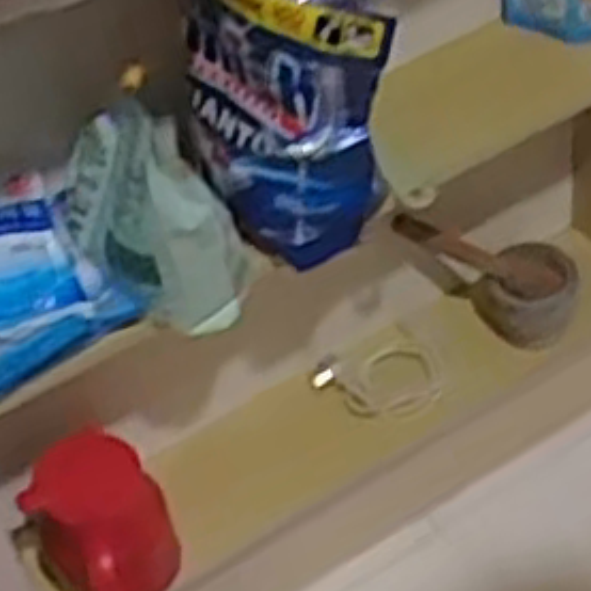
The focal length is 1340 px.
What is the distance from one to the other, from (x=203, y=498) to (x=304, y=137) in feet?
1.616

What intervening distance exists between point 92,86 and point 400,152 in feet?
0.885

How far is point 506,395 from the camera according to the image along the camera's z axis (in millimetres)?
1427

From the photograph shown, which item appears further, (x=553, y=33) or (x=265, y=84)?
(x=553, y=33)

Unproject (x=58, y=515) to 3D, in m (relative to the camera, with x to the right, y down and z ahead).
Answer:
(-0.201, 0.186, 1.173)

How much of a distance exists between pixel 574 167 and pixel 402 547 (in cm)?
44.1

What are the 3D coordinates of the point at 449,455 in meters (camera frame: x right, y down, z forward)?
(0.161, 0.166, 1.413)

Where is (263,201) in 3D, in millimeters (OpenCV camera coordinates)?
(-25, -73, 1046)

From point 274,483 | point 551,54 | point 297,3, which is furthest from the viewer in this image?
point 274,483

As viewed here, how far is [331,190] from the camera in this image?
103.0 cm

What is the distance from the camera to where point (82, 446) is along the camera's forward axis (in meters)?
1.217

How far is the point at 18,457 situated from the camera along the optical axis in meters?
1.277

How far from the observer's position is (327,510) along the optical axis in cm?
137.8

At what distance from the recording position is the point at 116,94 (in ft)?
3.325

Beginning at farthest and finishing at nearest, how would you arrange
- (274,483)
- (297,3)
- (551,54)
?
(274,483) > (551,54) > (297,3)

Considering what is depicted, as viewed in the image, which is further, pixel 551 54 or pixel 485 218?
pixel 485 218

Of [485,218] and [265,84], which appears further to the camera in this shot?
[485,218]

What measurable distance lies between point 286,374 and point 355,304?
102 mm

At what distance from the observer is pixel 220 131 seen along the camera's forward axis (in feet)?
3.355

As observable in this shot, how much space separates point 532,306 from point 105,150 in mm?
538

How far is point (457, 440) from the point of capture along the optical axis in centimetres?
141.3

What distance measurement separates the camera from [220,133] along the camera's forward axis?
1023 millimetres

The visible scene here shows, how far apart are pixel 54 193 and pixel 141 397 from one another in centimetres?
31.9
